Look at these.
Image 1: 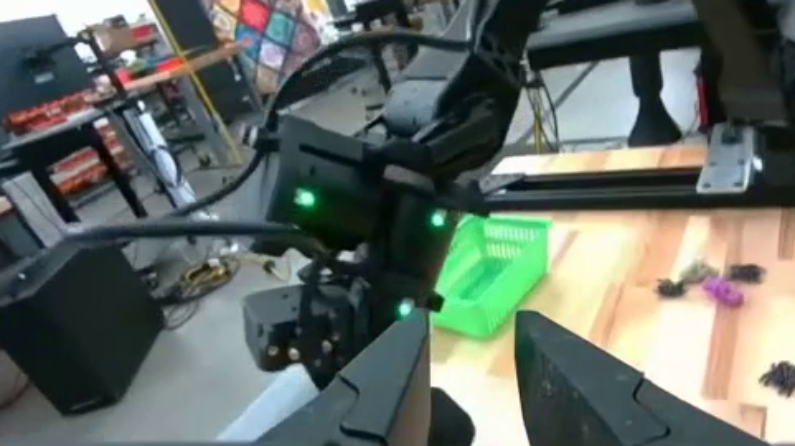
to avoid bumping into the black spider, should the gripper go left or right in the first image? left
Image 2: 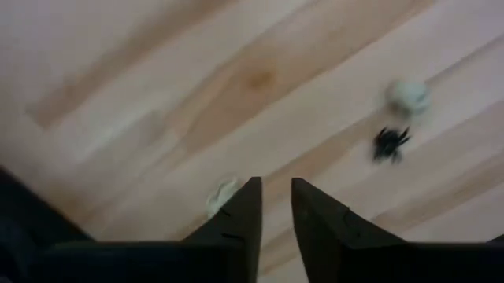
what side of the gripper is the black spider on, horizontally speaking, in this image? right
